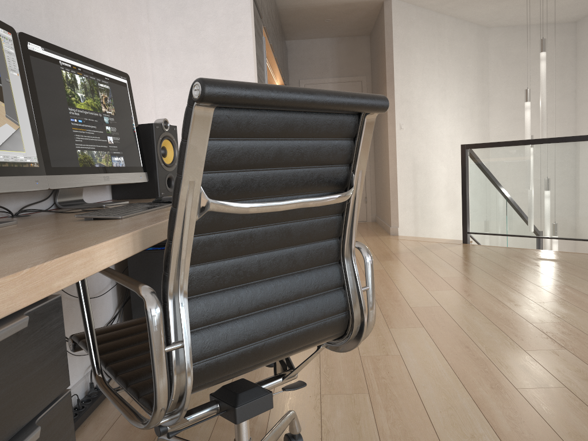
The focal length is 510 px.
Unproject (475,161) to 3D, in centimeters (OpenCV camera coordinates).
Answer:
(179, -58, 503)

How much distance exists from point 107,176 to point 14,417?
141 cm

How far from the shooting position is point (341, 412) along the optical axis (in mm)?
1764

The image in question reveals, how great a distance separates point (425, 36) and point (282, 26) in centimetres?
182

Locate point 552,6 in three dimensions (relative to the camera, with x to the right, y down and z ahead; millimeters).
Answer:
(3230, -2678, 6358)

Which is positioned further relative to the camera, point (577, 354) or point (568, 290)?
point (568, 290)

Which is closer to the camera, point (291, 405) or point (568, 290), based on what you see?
point (291, 405)

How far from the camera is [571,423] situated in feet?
5.29

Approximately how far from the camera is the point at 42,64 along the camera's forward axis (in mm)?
1556

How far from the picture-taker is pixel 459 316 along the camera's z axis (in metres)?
2.79

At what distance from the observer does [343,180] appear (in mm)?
1116

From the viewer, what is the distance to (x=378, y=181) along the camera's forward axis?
23.5 feet

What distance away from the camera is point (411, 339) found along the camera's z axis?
8.05 feet

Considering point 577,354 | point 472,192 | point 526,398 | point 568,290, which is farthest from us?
point 472,192

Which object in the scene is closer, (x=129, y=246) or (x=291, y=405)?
(x=129, y=246)

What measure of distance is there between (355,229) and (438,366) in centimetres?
119

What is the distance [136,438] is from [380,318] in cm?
153

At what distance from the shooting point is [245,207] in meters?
0.88

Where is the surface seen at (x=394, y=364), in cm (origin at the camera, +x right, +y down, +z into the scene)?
(42, 61, 216)

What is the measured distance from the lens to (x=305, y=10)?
19.7 ft

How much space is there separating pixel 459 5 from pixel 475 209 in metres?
2.70

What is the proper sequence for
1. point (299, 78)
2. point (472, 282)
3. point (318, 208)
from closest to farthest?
point (318, 208) → point (472, 282) → point (299, 78)

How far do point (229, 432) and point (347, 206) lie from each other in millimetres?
952
